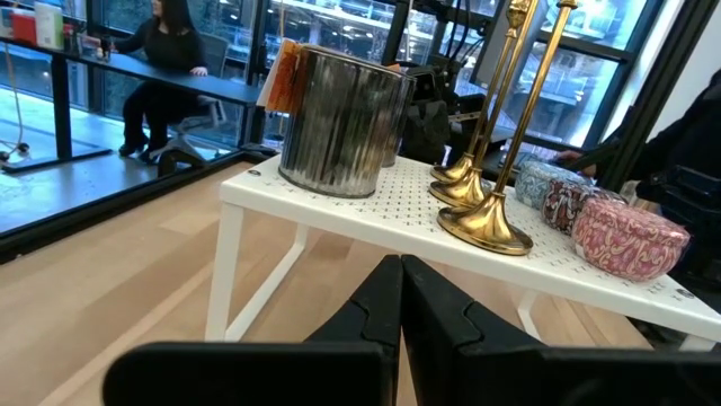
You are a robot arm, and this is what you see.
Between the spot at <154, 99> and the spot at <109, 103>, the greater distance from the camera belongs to the spot at <109, 103>.
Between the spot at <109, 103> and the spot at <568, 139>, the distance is 14.7 ft.
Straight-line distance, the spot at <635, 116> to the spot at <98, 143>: 11.4 ft.
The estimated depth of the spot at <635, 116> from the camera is 2.1 ft.
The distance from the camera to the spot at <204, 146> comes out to 10.5 ft.
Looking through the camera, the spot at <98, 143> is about 9.5 ft away.
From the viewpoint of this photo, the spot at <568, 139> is 11.4 ft away.
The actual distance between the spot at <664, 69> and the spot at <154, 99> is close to 10.3 ft.
